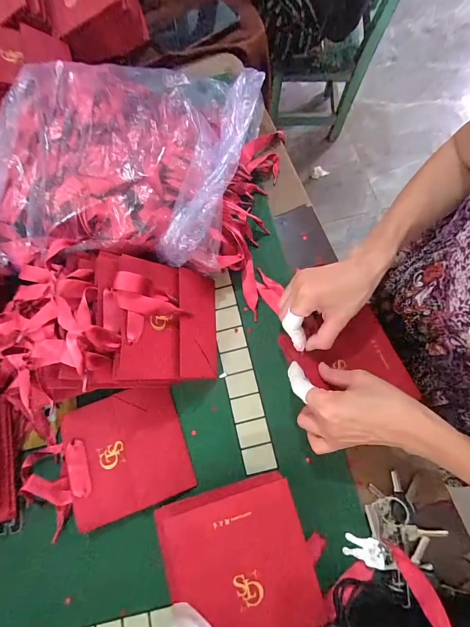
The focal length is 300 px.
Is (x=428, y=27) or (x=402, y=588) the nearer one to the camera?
(x=402, y=588)

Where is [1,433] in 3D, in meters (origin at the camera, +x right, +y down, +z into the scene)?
(-0.287, 0.147, 0.363)

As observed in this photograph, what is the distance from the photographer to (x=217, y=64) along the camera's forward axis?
530 millimetres

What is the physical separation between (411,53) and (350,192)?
62.3 centimetres

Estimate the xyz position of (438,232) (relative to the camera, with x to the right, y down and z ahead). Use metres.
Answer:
(0.276, -0.110, 0.400)

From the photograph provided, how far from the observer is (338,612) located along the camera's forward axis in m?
0.311

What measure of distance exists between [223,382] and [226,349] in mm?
45

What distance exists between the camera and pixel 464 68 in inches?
41.41

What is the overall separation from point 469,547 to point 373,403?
23.4cm

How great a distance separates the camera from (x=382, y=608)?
1.000 ft

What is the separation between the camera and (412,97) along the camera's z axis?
105.6 cm

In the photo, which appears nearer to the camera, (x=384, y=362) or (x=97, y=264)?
(x=97, y=264)

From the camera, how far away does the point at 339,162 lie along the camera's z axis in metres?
1.034

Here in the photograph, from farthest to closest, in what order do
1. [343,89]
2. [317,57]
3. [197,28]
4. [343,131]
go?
1. [343,131]
2. [343,89]
3. [317,57]
4. [197,28]

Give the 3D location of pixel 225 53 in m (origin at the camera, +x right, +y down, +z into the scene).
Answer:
(-0.018, -0.469, 0.534)

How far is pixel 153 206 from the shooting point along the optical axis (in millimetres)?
351

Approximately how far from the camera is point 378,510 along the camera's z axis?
0.341 metres

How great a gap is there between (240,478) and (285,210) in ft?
1.249

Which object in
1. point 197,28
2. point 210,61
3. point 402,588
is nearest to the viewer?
point 402,588

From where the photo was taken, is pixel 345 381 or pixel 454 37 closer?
pixel 345 381

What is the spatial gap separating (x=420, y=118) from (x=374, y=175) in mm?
272

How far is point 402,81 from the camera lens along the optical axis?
3.538 feet

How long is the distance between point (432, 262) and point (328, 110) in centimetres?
95.8
